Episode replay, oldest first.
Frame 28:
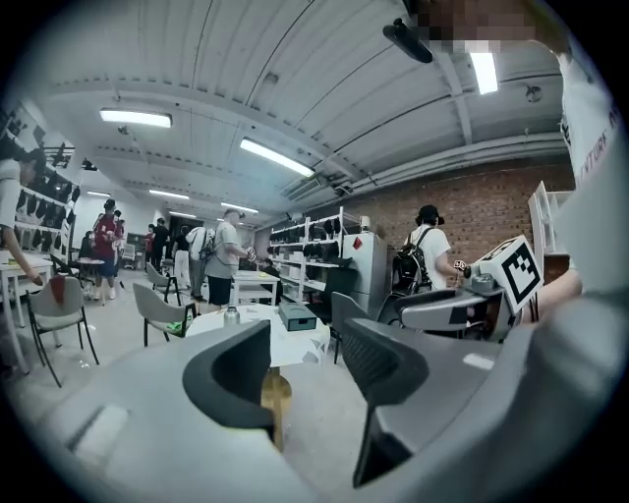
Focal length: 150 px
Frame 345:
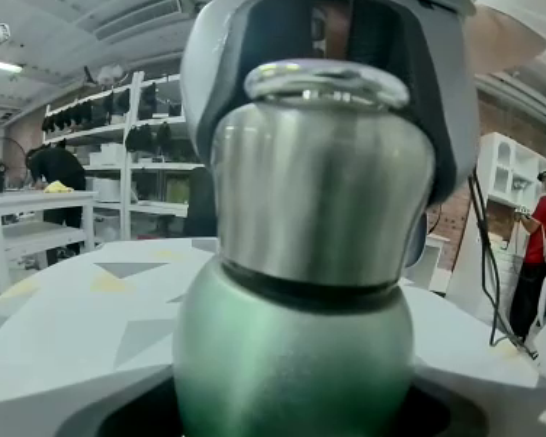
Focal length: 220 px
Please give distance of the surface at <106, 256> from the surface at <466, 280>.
around 2.74 m
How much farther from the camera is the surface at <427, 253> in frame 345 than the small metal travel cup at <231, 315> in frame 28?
1.11 m
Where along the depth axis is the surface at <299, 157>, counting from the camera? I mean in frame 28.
around 2.44 m
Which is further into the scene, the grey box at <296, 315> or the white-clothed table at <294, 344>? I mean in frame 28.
the grey box
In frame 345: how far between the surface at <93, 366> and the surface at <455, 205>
around 2.84 m
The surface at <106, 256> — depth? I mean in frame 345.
around 0.31 m
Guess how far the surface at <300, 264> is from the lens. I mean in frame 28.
around 3.49 m
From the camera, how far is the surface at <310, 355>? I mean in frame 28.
around 0.48 m
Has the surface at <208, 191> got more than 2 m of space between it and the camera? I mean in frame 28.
yes
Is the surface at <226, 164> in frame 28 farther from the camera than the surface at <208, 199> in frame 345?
yes
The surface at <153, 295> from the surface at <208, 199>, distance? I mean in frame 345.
around 1.53 m
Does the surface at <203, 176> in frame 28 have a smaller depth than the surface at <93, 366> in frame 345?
no
